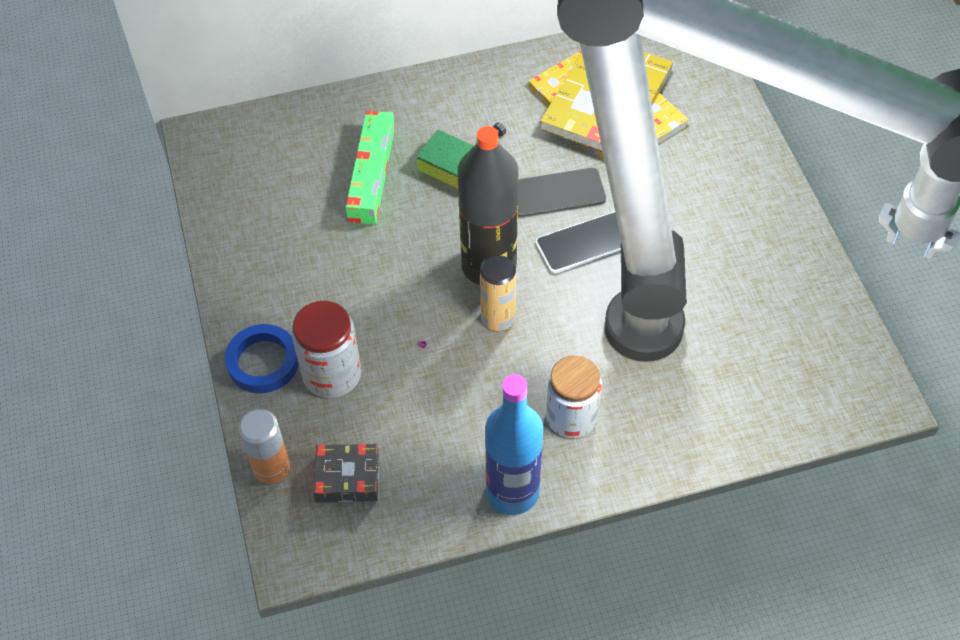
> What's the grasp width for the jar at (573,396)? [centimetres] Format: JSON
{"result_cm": 7}
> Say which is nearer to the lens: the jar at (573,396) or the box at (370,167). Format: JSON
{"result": "jar"}
